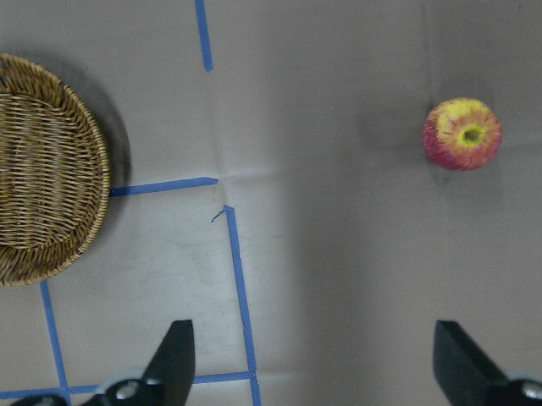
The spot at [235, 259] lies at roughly 449 millimeters from the camera.
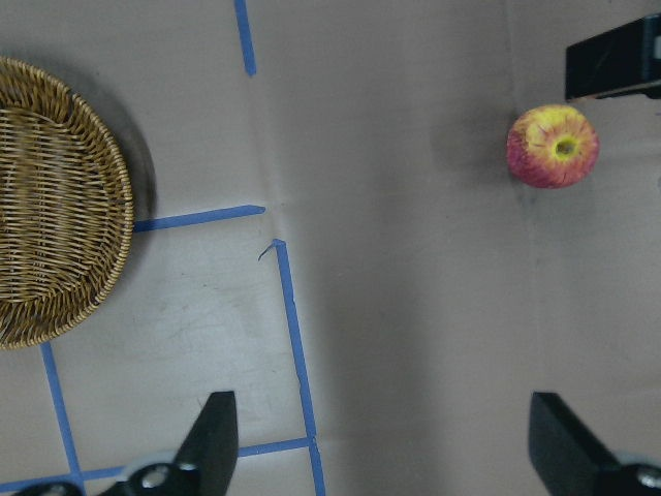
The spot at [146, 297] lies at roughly 449 millimeters from the camera.
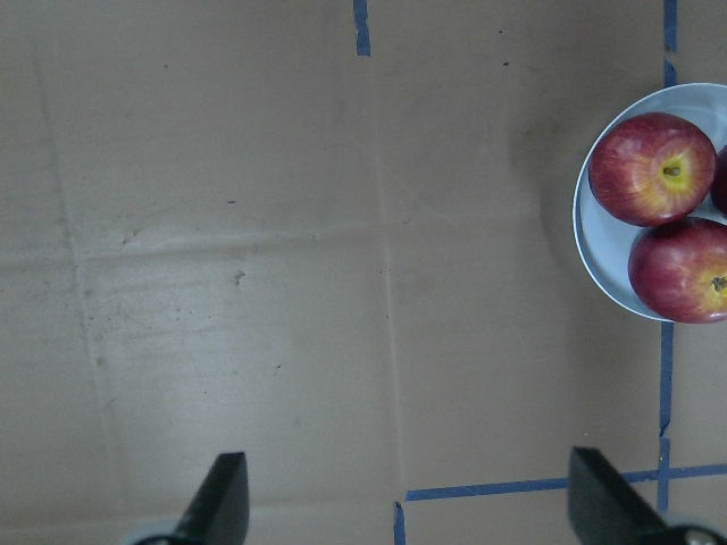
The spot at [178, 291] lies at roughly 432 millimeters from the camera.
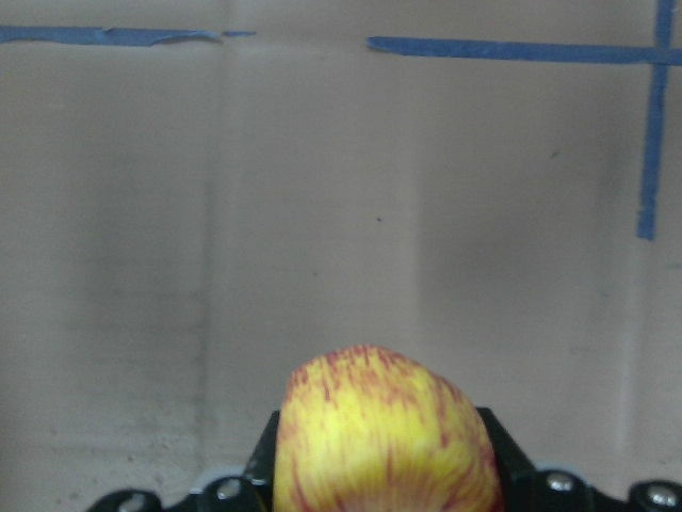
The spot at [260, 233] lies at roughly 282 millimeters from the camera.
